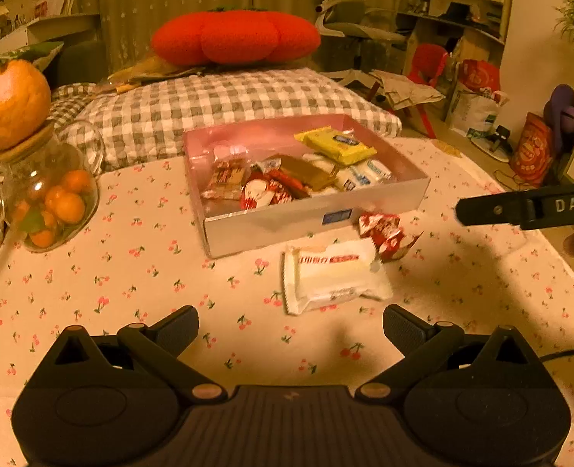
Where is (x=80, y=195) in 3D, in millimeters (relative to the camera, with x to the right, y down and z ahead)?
(-250, -47, 277)

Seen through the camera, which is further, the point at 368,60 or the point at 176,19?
the point at 368,60

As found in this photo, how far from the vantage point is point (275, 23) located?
0.443 metres

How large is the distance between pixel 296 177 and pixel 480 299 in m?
0.243

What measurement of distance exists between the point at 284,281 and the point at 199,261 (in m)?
0.085

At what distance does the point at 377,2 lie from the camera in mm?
1571

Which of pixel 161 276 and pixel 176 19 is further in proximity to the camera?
pixel 176 19

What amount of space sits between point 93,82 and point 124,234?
26.25 inches

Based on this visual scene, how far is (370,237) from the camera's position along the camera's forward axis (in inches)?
10.24

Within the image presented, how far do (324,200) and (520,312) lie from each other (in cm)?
24.0

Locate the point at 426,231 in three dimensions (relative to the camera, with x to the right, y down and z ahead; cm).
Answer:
(15.8, -0.3, 29.7)

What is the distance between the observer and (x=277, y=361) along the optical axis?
0.191m

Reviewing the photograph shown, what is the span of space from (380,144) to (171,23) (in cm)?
48.0

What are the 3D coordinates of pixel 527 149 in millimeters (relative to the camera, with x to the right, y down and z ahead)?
(1280, -458, 1072)

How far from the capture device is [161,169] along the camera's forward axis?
36.2 centimetres

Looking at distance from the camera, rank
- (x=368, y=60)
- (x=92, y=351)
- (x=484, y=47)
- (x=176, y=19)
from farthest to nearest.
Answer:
1. (x=368, y=60)
2. (x=484, y=47)
3. (x=176, y=19)
4. (x=92, y=351)

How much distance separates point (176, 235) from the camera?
27.7cm

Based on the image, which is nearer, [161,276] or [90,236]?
[161,276]

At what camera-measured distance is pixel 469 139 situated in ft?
4.660

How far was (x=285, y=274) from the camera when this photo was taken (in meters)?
0.230

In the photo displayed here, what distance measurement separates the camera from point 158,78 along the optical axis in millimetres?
461

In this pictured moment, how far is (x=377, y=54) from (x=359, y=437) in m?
2.368

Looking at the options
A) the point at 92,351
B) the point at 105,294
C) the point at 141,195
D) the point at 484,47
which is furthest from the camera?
the point at 484,47
